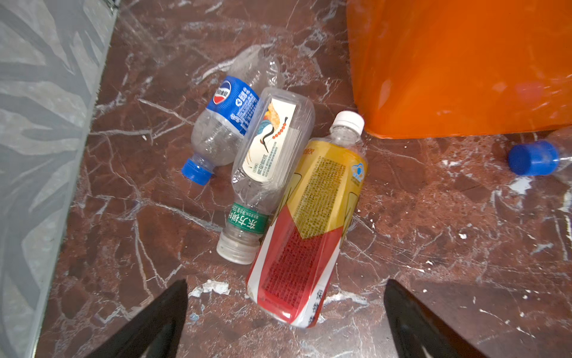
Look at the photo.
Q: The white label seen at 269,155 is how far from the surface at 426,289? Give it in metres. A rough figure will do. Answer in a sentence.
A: The surface at 426,289 and the white label seen at 269,155 sit about 0.20 metres from each other.
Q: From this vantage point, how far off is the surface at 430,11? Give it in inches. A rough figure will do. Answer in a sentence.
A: The z-distance from the camera to the surface at 430,11 is 4 inches.
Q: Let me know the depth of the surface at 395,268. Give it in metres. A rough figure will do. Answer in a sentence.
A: The surface at 395,268 sits 0.20 metres from the camera.
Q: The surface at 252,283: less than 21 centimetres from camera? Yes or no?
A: yes
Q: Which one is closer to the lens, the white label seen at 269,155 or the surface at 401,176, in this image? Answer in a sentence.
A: In the depth comparison of the white label seen at 269,155 and the surface at 401,176, the closer one is the white label seen at 269,155.
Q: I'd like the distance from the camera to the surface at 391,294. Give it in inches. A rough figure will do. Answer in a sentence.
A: The distance from the camera to the surface at 391,294 is 3 inches.
